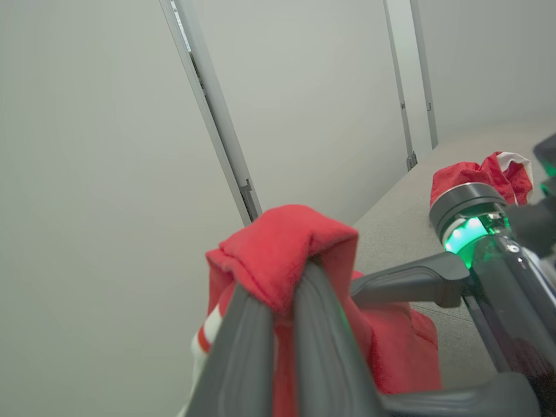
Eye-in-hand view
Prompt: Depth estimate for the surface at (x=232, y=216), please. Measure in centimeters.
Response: 74.8 cm

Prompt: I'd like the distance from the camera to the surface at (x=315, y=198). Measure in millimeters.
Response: 979 mm

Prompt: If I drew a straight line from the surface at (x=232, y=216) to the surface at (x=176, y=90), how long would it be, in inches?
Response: 12.9 in

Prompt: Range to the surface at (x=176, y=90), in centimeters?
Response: 62.7 cm

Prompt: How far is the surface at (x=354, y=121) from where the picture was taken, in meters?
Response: 1.121 m

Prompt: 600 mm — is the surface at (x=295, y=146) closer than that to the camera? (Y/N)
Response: N

